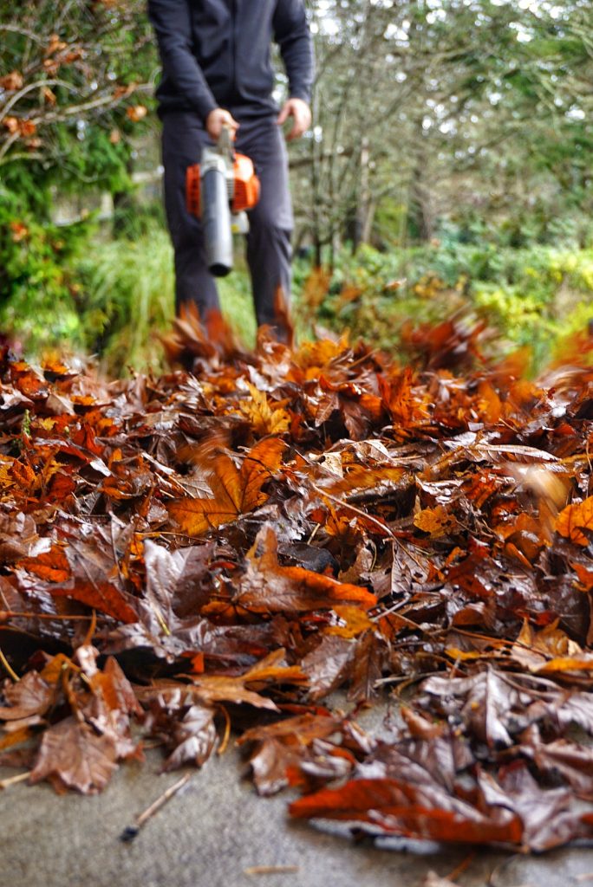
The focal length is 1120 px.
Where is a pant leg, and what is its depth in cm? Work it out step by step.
Position in the image: (269, 218)
Endpoints: (265, 117), (282, 337)
Size in pixels = √((282 − 265)² + (337 − 117)²) = 221 px
Real size ≈ 65.8 cm
Distance from the camera = focal length × real size / size in pixels = 1120 × 65.8 / 221 = 333.5 cm
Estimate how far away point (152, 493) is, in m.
1.653
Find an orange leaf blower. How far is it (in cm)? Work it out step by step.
Position in the image: (221, 199)
Endpoints: (219, 275), (223, 126)
Size in pixels = √((223 − 219)² + (275 − 126)²) = 149 px
Real size ≈ 41.0 cm
Distance from the camera = focal length × real size / size in pixels = 1120 × 41.0 / 149 = 308.2 cm
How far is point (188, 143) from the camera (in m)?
3.243
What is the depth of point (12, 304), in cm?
421.9
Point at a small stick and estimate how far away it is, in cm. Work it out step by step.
Position in the image: (355, 510)
Endpoints: (309, 482), (399, 540)
Size in pixels = √((399 − 309)² + (540 − 482)²) = 107 px
Real size ≈ 14.9 cm
Distance from the camera = focal length × real size / size in pixels = 1120 × 14.9 / 107 = 156.0 cm
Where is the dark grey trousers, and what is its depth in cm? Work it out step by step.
Position in the image: (260, 218)
Endpoints: (196, 115), (258, 323)
Size in pixels = √((258 − 196)² + (323 − 115)²) = 217 px
Real size ≈ 64.0 cm
Distance from the camera = focal length × real size / size in pixels = 1120 × 64.0 / 217 = 330.3 cm
